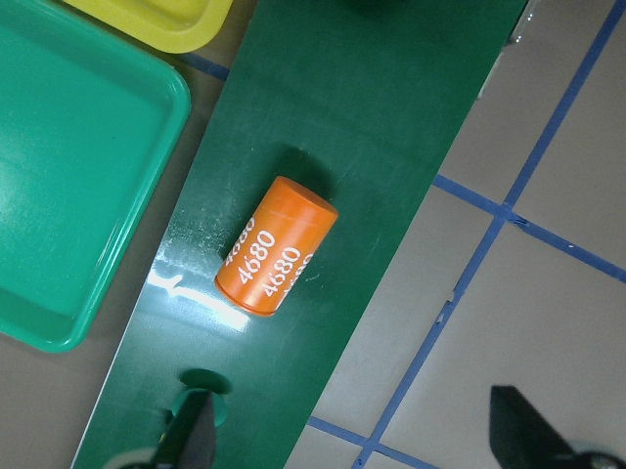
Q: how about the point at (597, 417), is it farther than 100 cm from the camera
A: Nope
